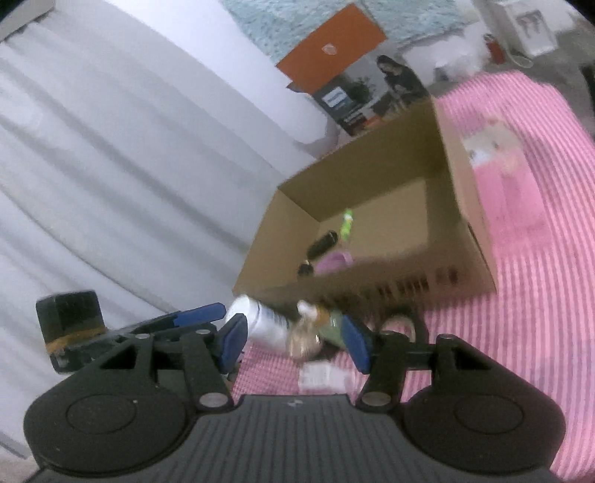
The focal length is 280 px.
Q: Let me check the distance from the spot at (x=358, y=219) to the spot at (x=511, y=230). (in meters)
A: Approx. 0.264 m.
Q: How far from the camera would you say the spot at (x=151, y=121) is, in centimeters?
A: Approx. 121.7 cm.
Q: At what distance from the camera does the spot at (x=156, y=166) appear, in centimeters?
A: Approx. 122.7 cm.
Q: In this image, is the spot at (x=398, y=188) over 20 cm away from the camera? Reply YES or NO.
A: YES.
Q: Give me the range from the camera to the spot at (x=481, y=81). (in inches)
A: Approx. 14.8 in.
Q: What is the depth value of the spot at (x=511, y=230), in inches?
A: Approx. 9.5 in.
